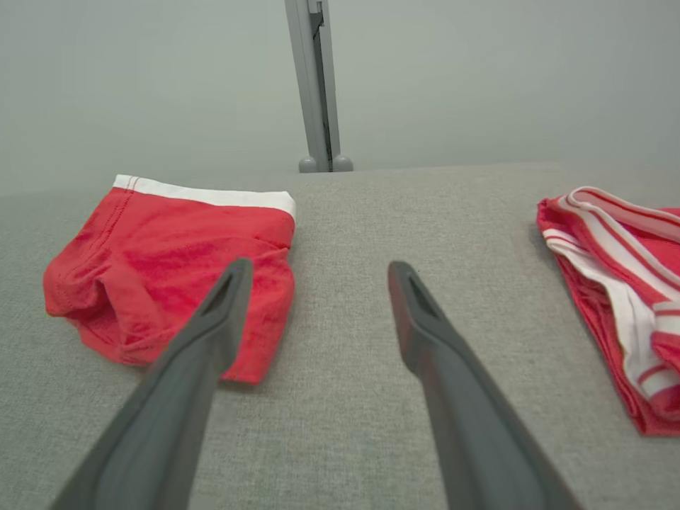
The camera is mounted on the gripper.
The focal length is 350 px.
Operator: Distance, the surface at (x=630, y=105) to the surface at (x=258, y=161)? No need to be exact. Don't use digits.
Robot: Sixty-six centimetres
Operator: From this vantage point, how far off is the surface at (x=20, y=280)? No need to be exact. Don't use digits.
Robot: Twenty-nine centimetres
Operator: Find the depth of the surface at (x=315, y=434). No need to be exact. Don't use digits.
Robot: Eighteen centimetres
Operator: Distance of the surface at (x=245, y=227) from the lens? No need to be exact. Don't use digits.
Robot: Twenty-five centimetres
